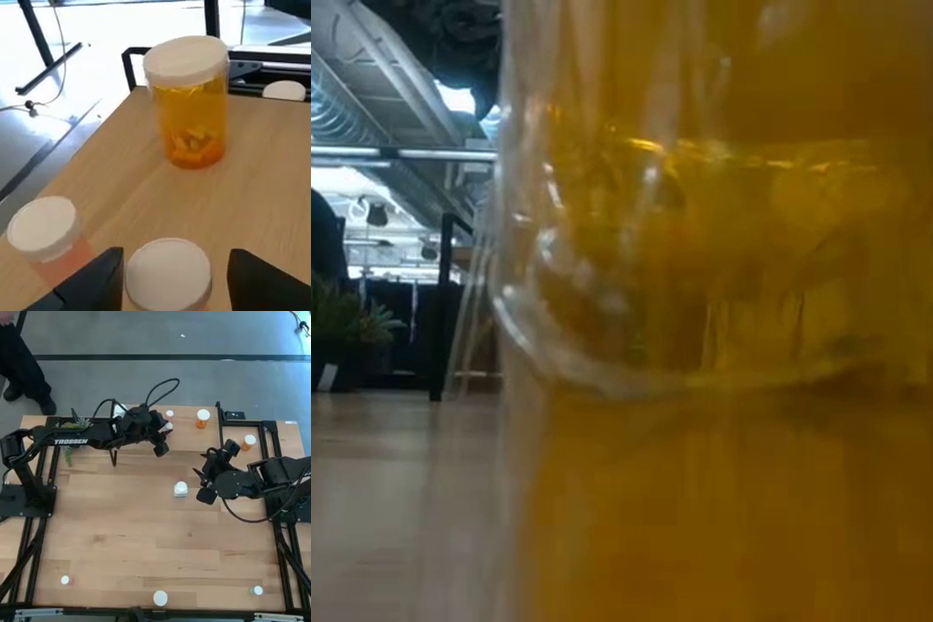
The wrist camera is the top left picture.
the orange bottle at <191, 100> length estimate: 8 cm.
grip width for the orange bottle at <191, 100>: 4 cm.
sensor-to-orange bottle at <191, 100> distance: 19 cm.
